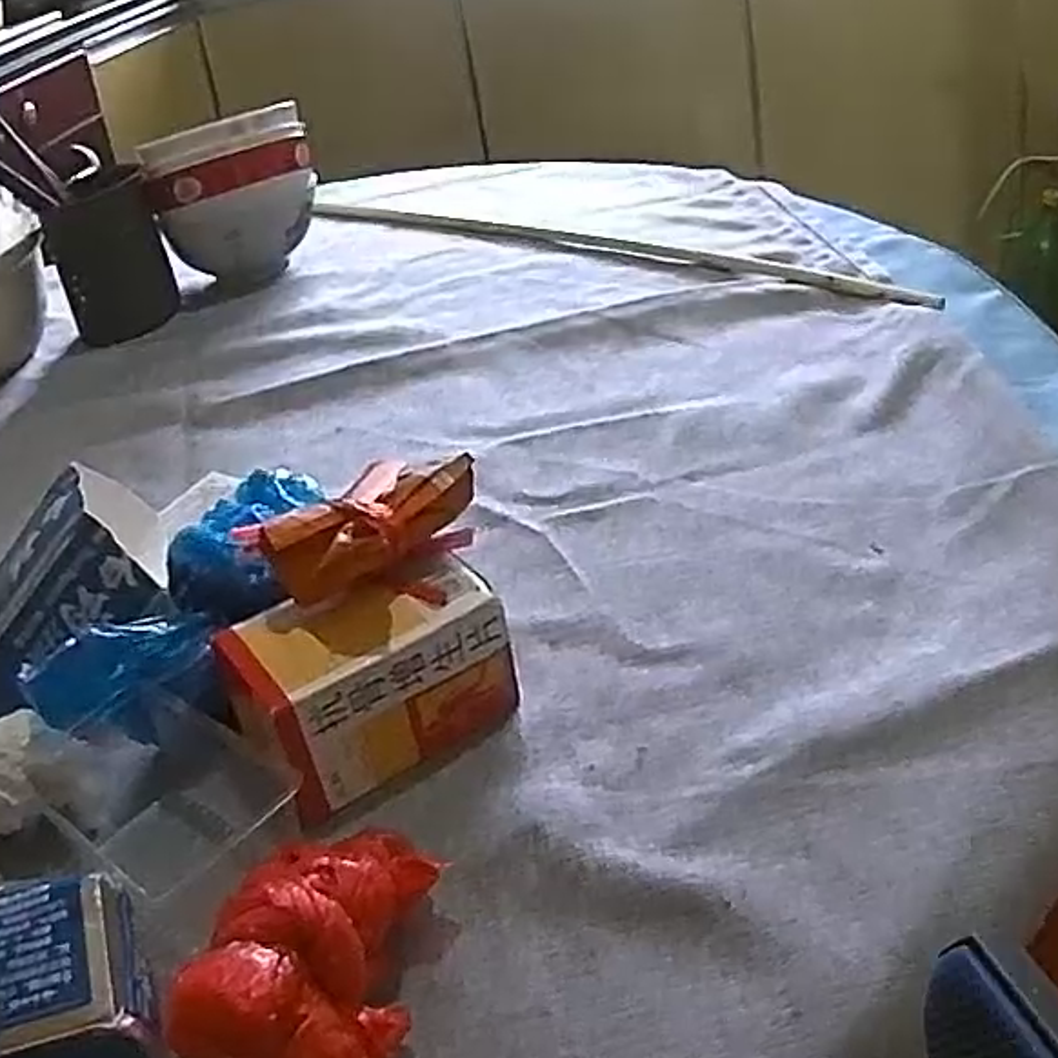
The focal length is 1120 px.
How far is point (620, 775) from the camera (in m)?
0.334
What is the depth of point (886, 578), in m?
0.384
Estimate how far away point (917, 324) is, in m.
0.500
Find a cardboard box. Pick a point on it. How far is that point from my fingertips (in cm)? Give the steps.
Where the fingertips would meet: pixel (462, 910), depth ≈ 12.9 cm
Cardboard box: pixel (359, 688), depth ≈ 32.6 cm
Ahead = object depth - fingertip depth = 32.6 - 12.9 = 19.7 cm
Right of the fingertips ≈ -2.9 cm
Down from the fingertips ≈ -1.2 cm
Distance = √(ahead² + right² + down²) = √(19.7² + (-2.9)² + (-1.2)²) = 19.9 cm
